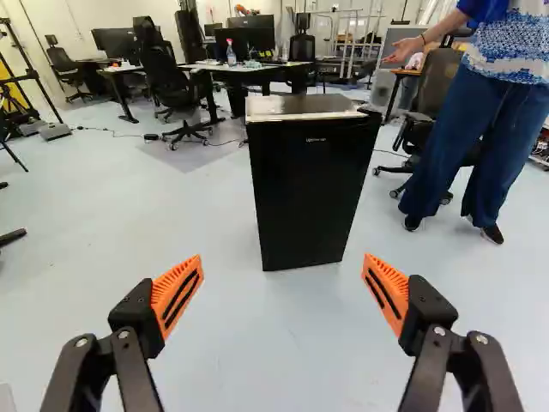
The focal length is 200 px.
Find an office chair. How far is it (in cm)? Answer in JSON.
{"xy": [429, 103], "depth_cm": 146.5}
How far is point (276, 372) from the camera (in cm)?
77.9
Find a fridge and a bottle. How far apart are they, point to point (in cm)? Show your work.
Fridge: at (313, 193), depth: about 84.0 cm
Bottle: at (232, 53), depth: about 205.8 cm
Gap in the image plane: about 168.3 cm
Depth gap = 205.8 - 84.0 = 121.8 cm
Distance = sqrt(gap in the image plane^2 + depth gap^2) = sqrt(168.3^2 + 121.8^2) = 207.8 cm
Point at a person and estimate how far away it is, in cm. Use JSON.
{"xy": [480, 129], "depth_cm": 94.8}
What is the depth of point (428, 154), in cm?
111.3
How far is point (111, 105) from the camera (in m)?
4.462
